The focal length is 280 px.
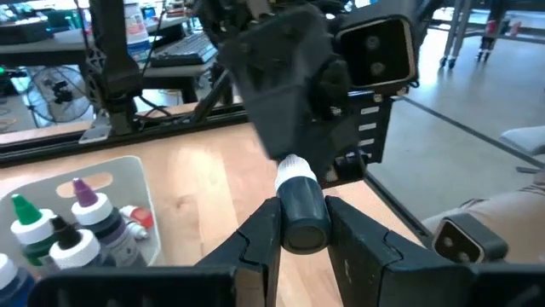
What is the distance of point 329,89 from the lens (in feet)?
0.588

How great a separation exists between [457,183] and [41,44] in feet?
6.786

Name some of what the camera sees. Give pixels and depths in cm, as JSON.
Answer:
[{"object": "white collar", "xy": [295, 173], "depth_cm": 11.1}, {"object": "small food coloring bottle", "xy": [304, 217], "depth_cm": 9.2}]

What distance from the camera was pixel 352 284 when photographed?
0.255ft

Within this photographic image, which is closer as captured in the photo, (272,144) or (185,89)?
(272,144)

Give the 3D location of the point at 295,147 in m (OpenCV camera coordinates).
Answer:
(0.010, -0.004, 0.126)

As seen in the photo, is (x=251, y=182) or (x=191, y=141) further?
(x=191, y=141)

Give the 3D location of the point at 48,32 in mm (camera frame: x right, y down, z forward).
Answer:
(-757, -414, 915)

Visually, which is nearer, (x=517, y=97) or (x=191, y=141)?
(x=191, y=141)

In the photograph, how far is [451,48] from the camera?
3.356 metres

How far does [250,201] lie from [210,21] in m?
0.258

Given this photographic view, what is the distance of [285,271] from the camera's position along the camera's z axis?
0.280 meters

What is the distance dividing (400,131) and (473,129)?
0.559m

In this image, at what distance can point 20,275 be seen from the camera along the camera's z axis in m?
0.200

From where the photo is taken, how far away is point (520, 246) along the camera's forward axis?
20.75 inches

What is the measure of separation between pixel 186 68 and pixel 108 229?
0.606 metres

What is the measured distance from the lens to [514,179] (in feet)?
5.409

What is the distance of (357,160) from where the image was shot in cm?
21.3
